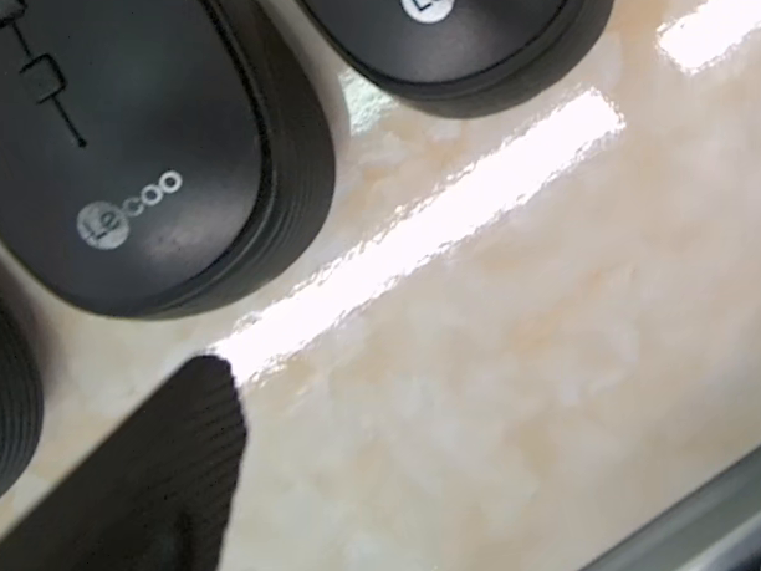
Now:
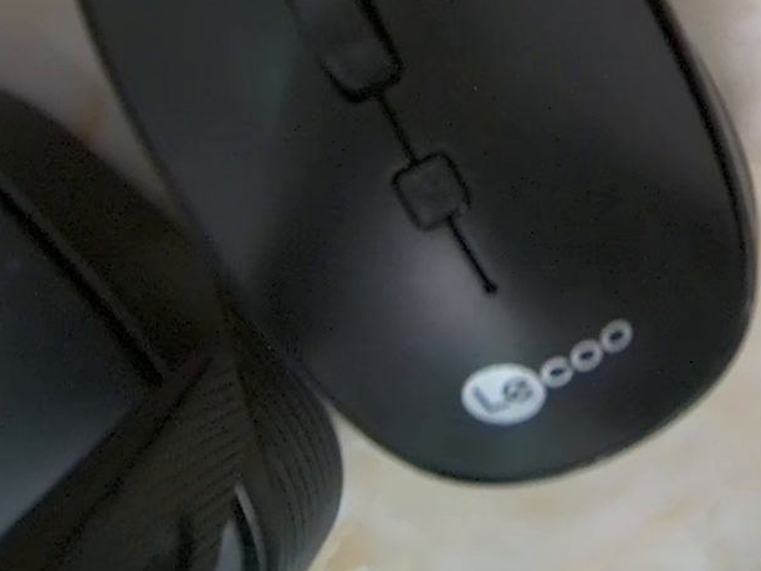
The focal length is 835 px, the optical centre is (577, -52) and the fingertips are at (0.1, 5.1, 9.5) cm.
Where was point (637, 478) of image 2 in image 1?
[567, 227]
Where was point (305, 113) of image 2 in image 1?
out of view
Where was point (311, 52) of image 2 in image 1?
out of view
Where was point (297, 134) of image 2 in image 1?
out of view
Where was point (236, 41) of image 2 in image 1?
out of view
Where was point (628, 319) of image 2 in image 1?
out of view
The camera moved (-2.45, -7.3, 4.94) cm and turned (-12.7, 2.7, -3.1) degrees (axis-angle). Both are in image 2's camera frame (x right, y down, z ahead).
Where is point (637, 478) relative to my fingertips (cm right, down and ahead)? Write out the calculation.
In image 1: (567, 227)
Lens distortion: small
Without the rotation = (567, 227) rotated by (12.7, -2.7, 3.1) degrees = (519, 31)
Disparity in y = 31 - 478 = -447 px
Pixels from centre = 31 - (-52) = 83 px
Depth = (focal length * move down - pixels from centre * move ahead) / disparity = (835 * (-7.3) - 83 * 4.94) / (-447) = (-6095.5 - 410.02) / (-447) = -6505.52 / (-447) = 14.6 cm
Right of the camera ~ 1.1 cm
Down from the camera ~ 8.6 cm
From the fingertips = (right, down, depth) - fingertips = (1.1, 8.6, 14.6) - (0.1, 5.1, 9.5) = (1.0, 3.5, 5.1) cm
Between the fingers? no
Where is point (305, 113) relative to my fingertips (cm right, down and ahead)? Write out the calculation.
In image 1: out of view, so can't triangulate
Estimated depth ~ 8.3 cm
Right of the camera = (x - centre x) * depth / focal length = (305 - 577) * 8.3 / 835 = -2.7 cm
Down from the camera = (y - centre y) * depth / focal length = (113 - (-52)) * 8.3 / 835 = 1.6 cm
From the fingertips = (right, down, depth) - fingertips = (-2.7, 1.6, 8.3) - (0.1, 5.1, 9.5) = (-2.8, -3.5, -1.2) cm
Between the fingers? no
